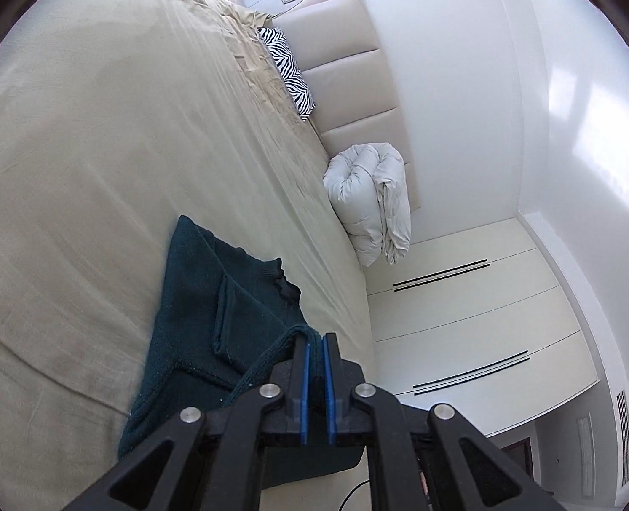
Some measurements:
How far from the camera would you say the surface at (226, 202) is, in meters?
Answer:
0.363 meters
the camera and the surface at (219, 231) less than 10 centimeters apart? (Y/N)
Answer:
N
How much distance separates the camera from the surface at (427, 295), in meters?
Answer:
2.187 meters
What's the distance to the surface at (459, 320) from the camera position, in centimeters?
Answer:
190.0 centimeters
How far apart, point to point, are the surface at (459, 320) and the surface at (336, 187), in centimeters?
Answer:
153.5 centimeters
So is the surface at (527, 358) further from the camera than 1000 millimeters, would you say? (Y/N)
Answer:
Y
